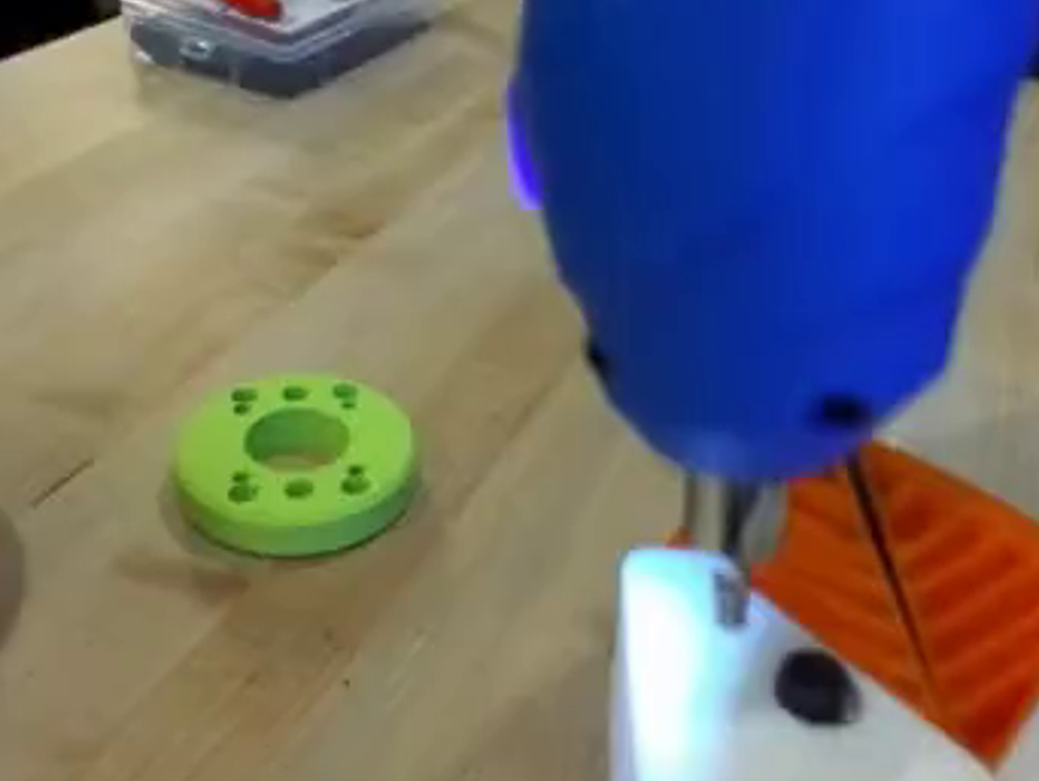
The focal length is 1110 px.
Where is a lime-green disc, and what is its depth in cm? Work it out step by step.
Pixel: (299, 445)
Edges: (174, 464), (414, 464)
Apparent span = 414 - 174 = 240 px
Physical span ≈ 8.4 cm
Depth = focal length × physical span / apparent span = 1110 × 8.4 / 240 = 38.9 cm
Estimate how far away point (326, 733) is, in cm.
33.1
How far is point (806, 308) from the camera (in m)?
0.081
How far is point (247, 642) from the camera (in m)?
0.356
